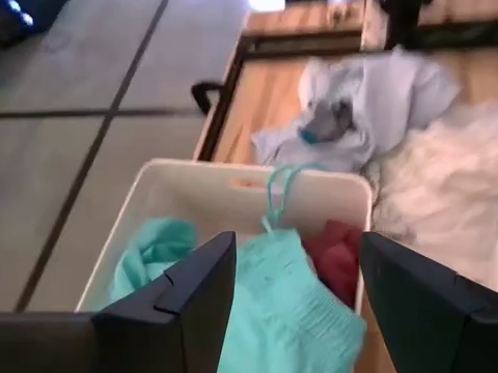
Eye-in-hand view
Give the horizontal offset in the image from the fingertips to the teal garment near (316,326). Tell me briefly.
About 1.3 in to the right, I think.

how far the maroon garment near (335,264) from gripper fingers
Tell me briefly.
Close to 11.0 in.

My camera shows the teal garment near (316,326); should I move up or down in this frame to point straight at it? Tell me briefly.
Down from the camera's view.

Compute the depth of the teal garment near (316,326) in camera coordinates. Tell me briefly.
I'd estimate 12.2 in.

